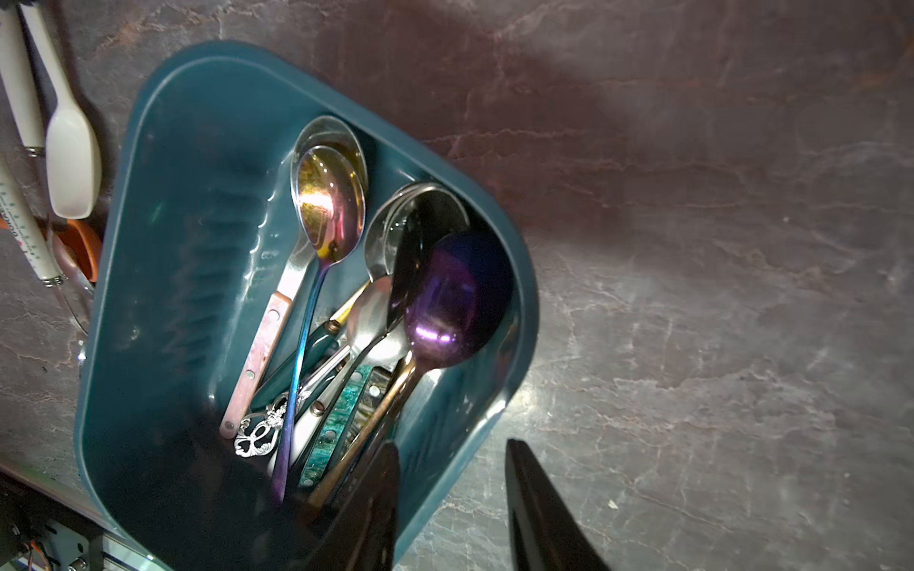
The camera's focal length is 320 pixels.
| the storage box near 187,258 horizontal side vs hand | Left |
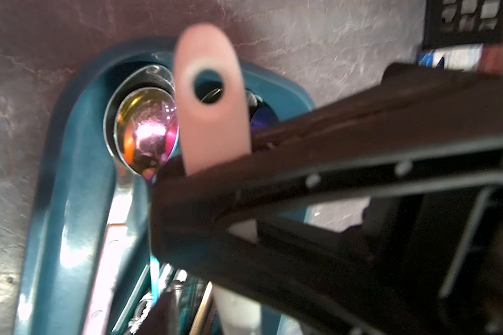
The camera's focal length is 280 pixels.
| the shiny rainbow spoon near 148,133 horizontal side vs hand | Left |
